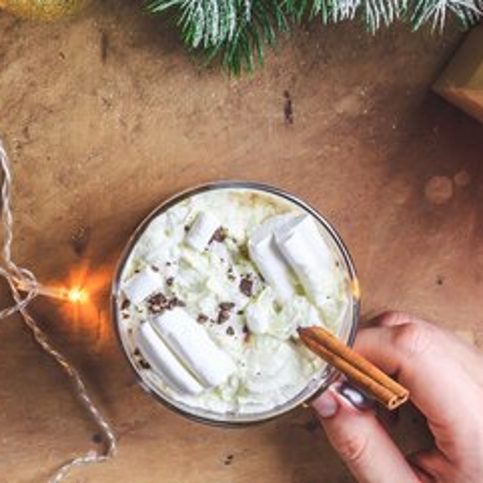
(1) Which object, the point at (371, 293) or the cinnamon stick located at (353, 367), has more distance to the camera?
Solution: The point at (371, 293) sits farther back.
(2) camera to the point at (427, 177) distance pls
Roughly is fine.
Solution: It's roughly 71 centimetres from the lens.
(3) For this image, determine the depth of the point at (45, 149). Roughly is fine.
Solution: The depth is 71 centimetres.
(4) Judge whether the point at (9, 59) lies more than 100 centimetres away from the camera.
Solution: No.
(5) Could you work out the distance between the point at (9, 59) and the cinnamon stick located at (353, 367)? Roughly is fine.
Solution: It's about 19 centimetres.
